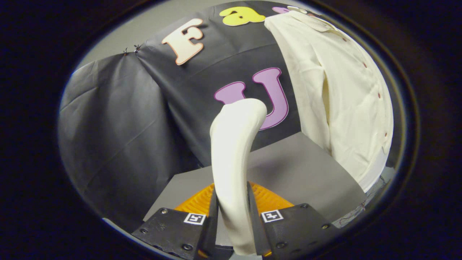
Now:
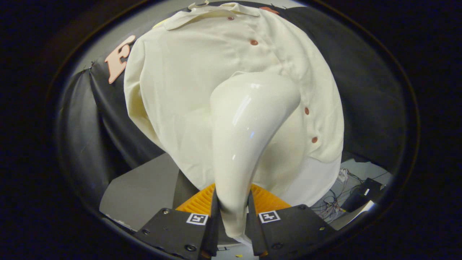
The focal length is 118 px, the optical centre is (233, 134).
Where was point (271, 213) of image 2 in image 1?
on the gripper
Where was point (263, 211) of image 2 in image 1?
on the gripper
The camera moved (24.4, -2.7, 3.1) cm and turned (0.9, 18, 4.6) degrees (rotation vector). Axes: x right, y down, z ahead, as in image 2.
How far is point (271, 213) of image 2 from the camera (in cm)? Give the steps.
Match in image 1: it moves with the camera, so can't triangulate
Depth ≈ 6.2 cm
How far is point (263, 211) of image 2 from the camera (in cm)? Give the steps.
Match in image 1: it moves with the camera, so can't triangulate
Depth ≈ 7.5 cm
